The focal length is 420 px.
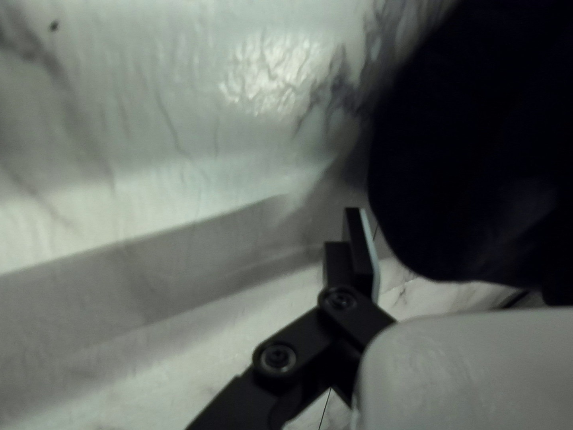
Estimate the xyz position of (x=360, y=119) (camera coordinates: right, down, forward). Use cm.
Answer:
(2.8, -3.7, 16.0)

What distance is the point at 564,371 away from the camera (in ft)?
0.217

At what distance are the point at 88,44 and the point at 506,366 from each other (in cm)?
11.2

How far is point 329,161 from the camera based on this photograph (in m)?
0.166

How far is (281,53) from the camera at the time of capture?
0.417ft

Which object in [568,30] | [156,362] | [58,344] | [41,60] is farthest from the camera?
[156,362]

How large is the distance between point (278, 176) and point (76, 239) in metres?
0.071

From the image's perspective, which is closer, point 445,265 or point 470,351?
point 470,351

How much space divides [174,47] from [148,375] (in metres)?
0.156

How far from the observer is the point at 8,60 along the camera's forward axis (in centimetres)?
9.8

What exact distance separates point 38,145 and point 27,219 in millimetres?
25

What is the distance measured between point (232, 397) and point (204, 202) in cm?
7.7

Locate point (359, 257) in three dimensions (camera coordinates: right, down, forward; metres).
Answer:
(0.020, 0.012, 0.115)

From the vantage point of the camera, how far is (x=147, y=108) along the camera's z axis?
0.391 feet

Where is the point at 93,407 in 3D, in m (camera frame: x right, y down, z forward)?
(-0.090, 0.090, 0.199)

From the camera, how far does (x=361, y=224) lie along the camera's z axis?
0.430 feet

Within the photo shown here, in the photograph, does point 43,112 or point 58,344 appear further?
point 58,344

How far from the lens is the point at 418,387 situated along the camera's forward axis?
6.7 centimetres

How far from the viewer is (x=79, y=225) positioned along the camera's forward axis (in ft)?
0.438

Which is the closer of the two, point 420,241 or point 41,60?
point 41,60

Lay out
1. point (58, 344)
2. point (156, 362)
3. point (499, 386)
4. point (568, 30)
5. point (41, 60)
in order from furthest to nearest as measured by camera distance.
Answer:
point (156, 362), point (58, 344), point (568, 30), point (41, 60), point (499, 386)

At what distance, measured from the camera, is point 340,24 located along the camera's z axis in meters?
0.130
